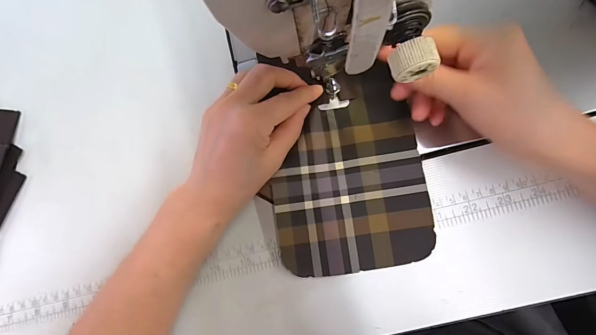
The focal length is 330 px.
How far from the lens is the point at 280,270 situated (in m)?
0.25

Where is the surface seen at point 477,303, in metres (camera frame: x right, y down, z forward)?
(0.129, 0.098, 0.235)

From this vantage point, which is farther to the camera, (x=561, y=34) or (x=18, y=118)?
(x=18, y=118)

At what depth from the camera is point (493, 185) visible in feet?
0.81

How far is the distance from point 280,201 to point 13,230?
23.9 centimetres

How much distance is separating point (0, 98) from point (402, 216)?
0.38 meters

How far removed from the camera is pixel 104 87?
297 mm

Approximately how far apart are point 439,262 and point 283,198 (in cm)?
12.6

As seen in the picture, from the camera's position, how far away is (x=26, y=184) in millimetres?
287

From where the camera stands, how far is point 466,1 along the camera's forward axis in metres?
0.30

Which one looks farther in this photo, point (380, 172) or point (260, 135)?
point (380, 172)

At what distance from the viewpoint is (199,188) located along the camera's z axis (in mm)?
226

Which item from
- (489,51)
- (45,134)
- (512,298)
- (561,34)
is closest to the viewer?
(489,51)

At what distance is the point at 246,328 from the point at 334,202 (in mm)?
119

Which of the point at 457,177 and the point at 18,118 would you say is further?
the point at 18,118

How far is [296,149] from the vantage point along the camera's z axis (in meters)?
0.26

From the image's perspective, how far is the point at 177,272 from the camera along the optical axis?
226 mm

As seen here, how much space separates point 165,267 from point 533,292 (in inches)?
10.24

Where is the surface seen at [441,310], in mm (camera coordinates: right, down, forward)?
(104, 103, 235)

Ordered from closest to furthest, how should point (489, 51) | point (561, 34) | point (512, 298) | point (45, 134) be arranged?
1. point (489, 51)
2. point (512, 298)
3. point (561, 34)
4. point (45, 134)

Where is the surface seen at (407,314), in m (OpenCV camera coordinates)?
(0.080, 0.108, 0.239)

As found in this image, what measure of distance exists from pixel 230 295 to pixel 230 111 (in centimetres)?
14.4

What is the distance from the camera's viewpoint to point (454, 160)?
0.25 metres
